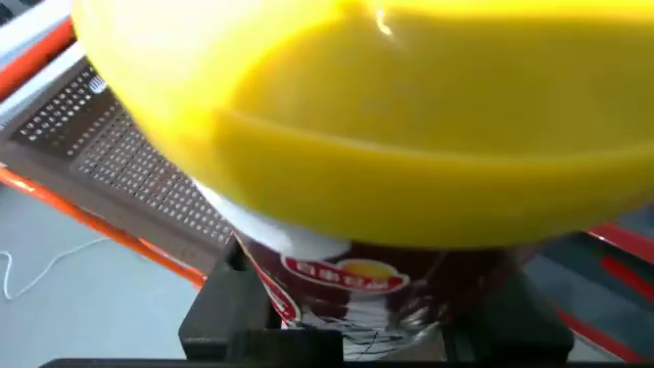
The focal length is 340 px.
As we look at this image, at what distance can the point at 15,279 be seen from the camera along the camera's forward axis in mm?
1094

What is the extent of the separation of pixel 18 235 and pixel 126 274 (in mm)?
450

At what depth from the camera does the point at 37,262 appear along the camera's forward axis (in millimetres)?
1109

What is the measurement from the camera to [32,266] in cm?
110.6

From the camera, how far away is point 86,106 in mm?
459

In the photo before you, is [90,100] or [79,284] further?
[79,284]

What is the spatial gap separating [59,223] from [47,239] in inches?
2.47

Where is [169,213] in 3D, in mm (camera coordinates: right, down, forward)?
(-199, 32, 425)

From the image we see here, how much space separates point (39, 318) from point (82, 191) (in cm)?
96.2

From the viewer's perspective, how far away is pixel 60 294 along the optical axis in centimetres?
104.8

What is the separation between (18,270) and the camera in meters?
1.11

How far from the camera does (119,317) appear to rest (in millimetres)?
1013

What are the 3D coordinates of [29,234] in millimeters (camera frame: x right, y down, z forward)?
(-1031, 163, 1160)

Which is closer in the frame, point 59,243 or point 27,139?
point 27,139

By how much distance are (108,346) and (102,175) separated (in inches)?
31.61

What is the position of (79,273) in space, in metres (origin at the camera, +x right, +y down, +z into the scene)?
(-0.792, 0.275, 1.072)

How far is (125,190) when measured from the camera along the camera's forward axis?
44.2cm

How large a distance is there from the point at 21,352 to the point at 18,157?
961 mm

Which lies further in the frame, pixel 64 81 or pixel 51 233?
pixel 51 233

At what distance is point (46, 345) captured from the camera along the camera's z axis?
988mm

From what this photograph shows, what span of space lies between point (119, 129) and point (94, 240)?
839mm
